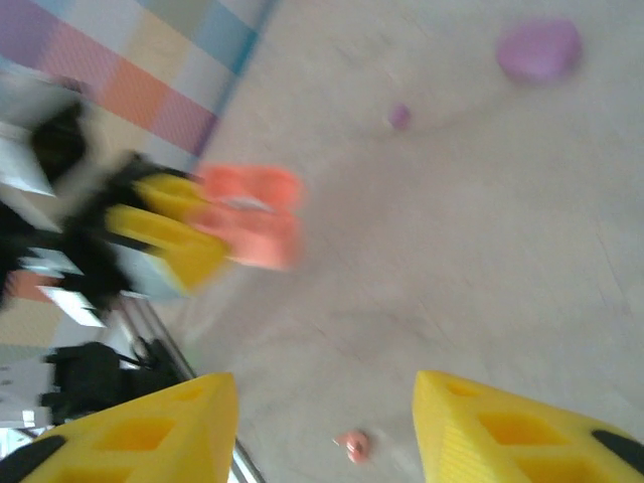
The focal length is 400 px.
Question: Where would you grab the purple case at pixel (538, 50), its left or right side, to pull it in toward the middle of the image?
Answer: Left.

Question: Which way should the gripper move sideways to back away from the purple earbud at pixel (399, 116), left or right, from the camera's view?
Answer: Left.

